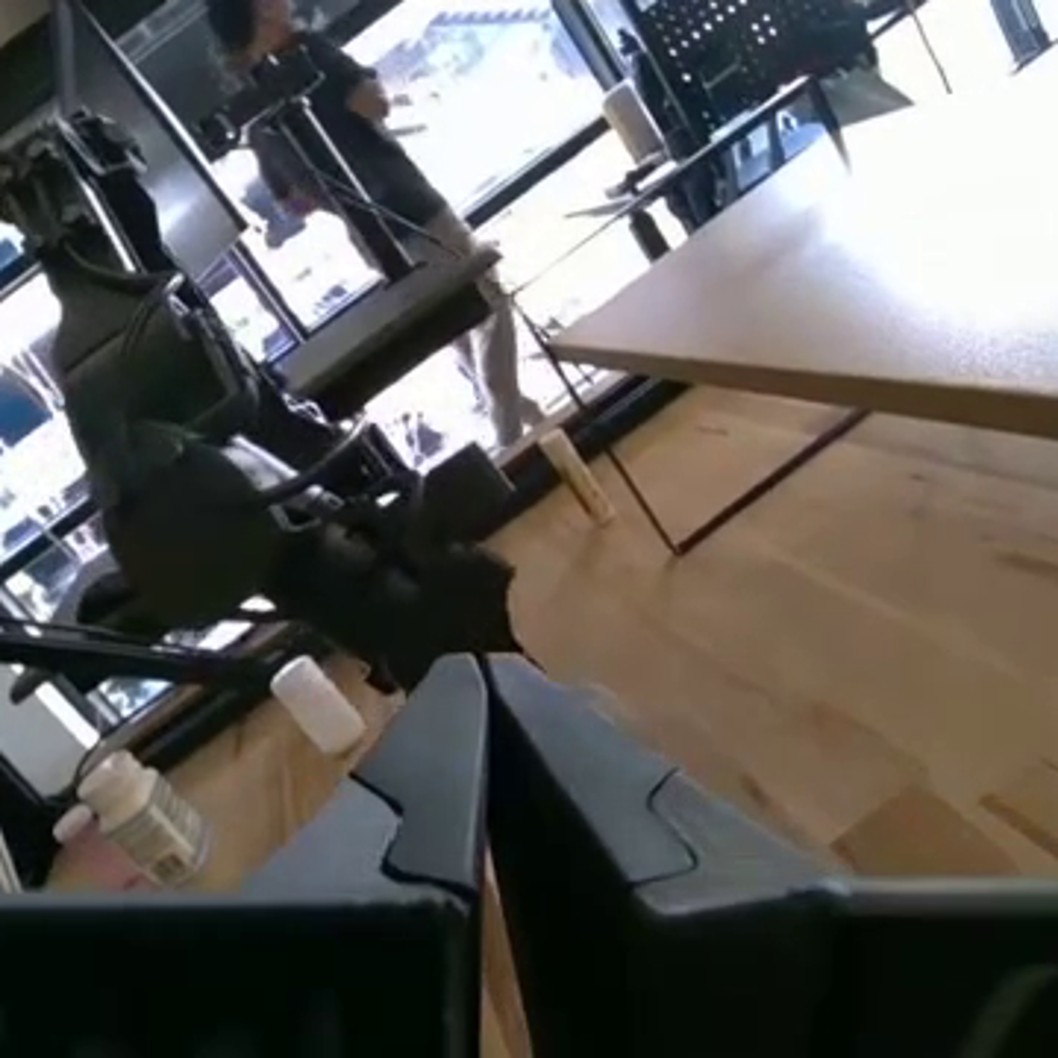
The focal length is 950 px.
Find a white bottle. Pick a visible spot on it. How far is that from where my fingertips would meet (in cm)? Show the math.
Where the fingertips would meet: at (495, 693), depth ≈ 10.9 cm
White bottle: at (151, 821), depth ≈ 57.8 cm
Ahead = object depth − fingertip depth = 57.8 − 10.9 = 46.9 cm
Right of the fingertips ≈ -16.4 cm
Down from the fingertips ≈ 15.9 cm
Total distance = √(ahead² + right² + down²) = √(46.9² + (-16.4)² + 15.9²) = 52.2 cm
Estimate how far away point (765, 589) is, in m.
0.47
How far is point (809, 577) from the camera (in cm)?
45.6
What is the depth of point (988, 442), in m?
0.45
